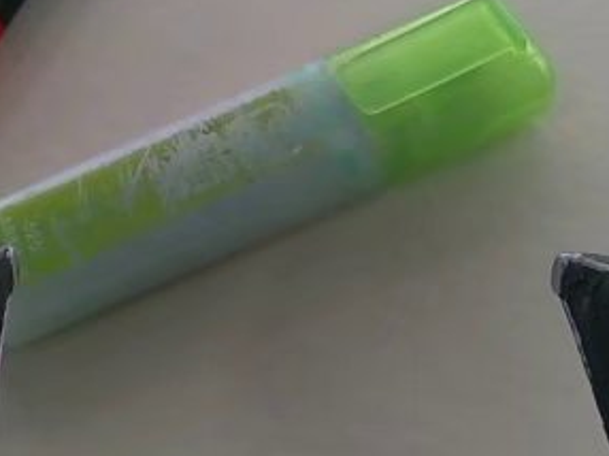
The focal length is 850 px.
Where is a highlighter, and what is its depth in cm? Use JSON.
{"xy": [401, 103], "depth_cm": 14.1}
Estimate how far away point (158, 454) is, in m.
0.130
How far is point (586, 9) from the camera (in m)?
0.153
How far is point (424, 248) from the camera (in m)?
0.138
